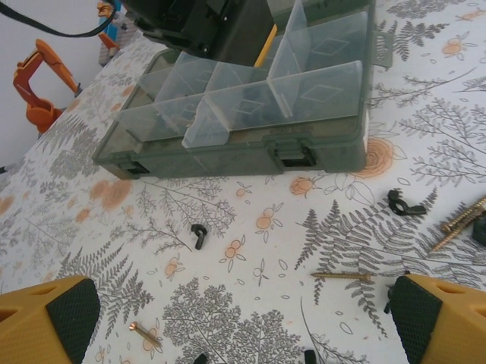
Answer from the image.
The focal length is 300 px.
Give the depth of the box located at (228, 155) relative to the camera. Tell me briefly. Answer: Roughly 25.9 cm from the viewpoint.
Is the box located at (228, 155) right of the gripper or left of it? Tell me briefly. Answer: It's left for the box located at (228, 155).
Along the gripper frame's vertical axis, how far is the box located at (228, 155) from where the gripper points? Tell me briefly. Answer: You'd move 2.3 cm down.
